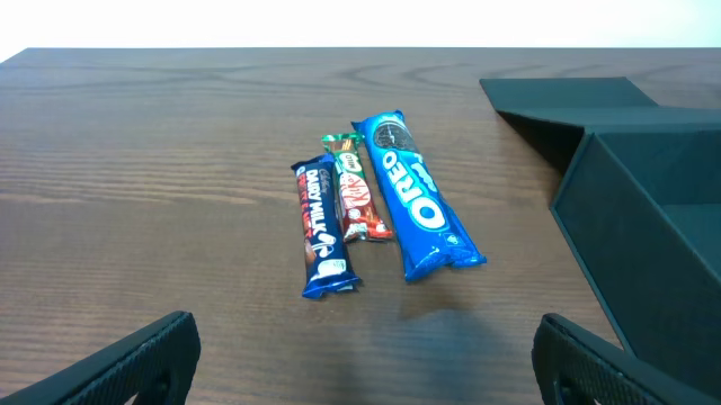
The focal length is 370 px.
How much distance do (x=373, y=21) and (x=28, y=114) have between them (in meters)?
0.47

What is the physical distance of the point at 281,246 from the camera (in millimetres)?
291

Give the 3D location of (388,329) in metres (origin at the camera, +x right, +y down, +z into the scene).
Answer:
(0.017, 0.083, 0.242)

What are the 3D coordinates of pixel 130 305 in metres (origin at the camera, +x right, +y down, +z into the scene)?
(-0.163, 0.072, 0.254)

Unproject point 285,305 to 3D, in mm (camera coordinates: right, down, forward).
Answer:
(-54, 71, 254)

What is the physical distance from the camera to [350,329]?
242 millimetres

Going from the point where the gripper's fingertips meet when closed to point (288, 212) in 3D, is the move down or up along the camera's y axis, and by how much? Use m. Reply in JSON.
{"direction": "up", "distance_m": 0.026}

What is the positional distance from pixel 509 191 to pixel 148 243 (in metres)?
0.31

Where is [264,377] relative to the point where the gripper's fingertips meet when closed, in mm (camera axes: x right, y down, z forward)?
(-59, 72, 125)

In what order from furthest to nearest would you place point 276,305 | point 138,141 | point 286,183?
1. point 138,141
2. point 286,183
3. point 276,305

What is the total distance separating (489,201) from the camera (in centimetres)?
32.5

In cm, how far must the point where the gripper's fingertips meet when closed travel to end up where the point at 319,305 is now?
16.6

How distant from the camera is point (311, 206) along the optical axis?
292 millimetres

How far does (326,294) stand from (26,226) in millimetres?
267

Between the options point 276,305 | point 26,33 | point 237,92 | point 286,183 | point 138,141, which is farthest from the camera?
point 26,33

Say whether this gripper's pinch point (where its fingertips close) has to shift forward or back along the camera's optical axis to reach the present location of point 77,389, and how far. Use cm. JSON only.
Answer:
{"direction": "back", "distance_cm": 3.7}

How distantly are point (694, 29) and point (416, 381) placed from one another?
701 mm

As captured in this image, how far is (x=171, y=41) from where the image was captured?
59.3 centimetres

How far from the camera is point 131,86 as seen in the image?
48.8 cm

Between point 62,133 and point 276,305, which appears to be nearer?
point 276,305

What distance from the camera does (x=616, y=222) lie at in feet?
0.76

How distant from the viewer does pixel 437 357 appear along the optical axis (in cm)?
22.9

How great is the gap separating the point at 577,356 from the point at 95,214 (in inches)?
14.57

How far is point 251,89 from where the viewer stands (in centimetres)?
47.8

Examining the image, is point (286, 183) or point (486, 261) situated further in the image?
point (286, 183)

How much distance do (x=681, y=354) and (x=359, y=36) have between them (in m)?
0.55

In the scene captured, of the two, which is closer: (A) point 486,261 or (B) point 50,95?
(A) point 486,261
